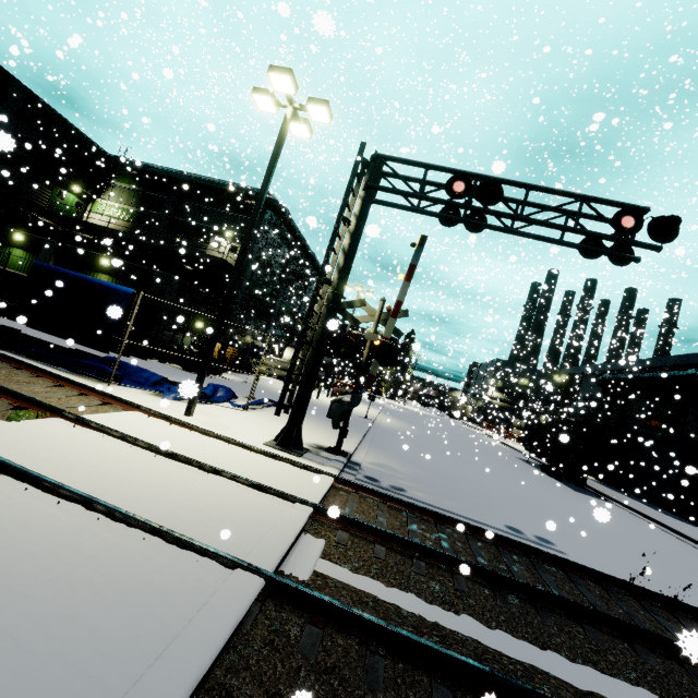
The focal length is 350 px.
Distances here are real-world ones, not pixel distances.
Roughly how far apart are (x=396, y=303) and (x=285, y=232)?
25956 millimetres

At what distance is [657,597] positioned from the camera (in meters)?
7.14

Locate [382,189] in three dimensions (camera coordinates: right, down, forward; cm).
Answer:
(94, -449, 981)

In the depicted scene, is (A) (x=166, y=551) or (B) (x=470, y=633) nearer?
(A) (x=166, y=551)

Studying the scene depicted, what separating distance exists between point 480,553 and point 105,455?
283 inches

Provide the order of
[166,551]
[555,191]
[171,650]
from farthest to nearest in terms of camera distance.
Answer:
[555,191] > [166,551] > [171,650]

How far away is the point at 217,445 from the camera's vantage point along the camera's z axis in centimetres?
815

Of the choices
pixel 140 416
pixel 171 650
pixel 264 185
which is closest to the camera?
pixel 171 650

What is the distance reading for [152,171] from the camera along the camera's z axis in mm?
28922

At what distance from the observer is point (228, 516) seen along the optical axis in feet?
16.6

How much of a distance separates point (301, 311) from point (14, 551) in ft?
139

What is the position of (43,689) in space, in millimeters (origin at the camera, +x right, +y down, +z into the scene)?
(-1950, 2172, 2225)

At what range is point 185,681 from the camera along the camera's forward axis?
99.3 inches

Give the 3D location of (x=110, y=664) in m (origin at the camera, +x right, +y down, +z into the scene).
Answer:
(-1.71, 2.26, 2.50)

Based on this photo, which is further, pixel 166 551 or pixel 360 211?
pixel 360 211

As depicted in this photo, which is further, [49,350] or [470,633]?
[49,350]

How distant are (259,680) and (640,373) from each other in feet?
111

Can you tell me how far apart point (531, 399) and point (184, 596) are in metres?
80.3

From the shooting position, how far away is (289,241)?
35562mm

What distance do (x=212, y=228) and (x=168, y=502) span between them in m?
28.8

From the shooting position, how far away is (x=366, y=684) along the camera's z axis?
10.4 feet

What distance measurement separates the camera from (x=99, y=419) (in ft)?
24.5

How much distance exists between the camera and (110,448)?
617 cm
